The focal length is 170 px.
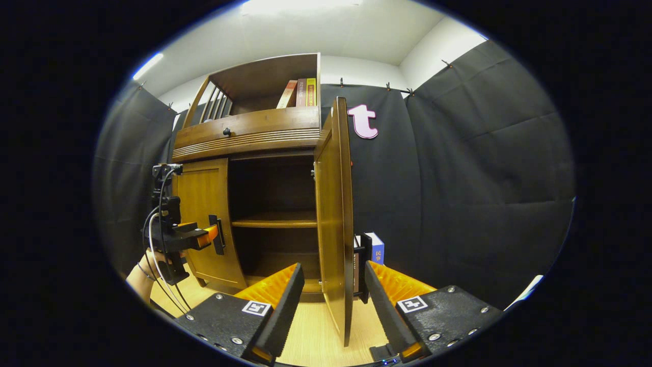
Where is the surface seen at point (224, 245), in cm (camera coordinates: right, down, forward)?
(-32.7, 21.0, 41.4)

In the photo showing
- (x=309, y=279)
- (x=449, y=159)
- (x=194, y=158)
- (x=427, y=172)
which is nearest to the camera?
(x=194, y=158)

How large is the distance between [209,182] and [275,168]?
16.68 inches

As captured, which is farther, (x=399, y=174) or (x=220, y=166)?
(x=399, y=174)

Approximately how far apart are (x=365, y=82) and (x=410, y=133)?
0.69 meters

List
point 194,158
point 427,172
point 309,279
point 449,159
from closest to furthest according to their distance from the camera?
point 194,158 → point 309,279 → point 449,159 → point 427,172

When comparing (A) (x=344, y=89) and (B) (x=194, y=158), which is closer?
(B) (x=194, y=158)

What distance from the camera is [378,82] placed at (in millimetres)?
1177

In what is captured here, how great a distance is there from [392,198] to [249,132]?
830mm

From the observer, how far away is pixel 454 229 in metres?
0.63

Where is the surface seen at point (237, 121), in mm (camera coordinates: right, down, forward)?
(-285, -237, 424)

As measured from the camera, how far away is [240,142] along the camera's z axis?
0.42 meters

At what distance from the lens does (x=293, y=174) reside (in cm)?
82.6

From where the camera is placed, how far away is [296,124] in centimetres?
43.2

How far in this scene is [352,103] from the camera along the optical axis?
981mm

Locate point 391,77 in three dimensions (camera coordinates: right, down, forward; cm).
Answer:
(69.3, -132.6, 126.5)

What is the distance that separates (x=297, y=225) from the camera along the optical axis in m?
0.45

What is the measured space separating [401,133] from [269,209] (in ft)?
3.17

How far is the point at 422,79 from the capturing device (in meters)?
1.15

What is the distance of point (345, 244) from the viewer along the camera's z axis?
148 millimetres

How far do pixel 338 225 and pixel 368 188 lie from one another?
2.562 feet

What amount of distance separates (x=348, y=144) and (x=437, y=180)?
88.3cm

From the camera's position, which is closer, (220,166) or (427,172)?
(220,166)
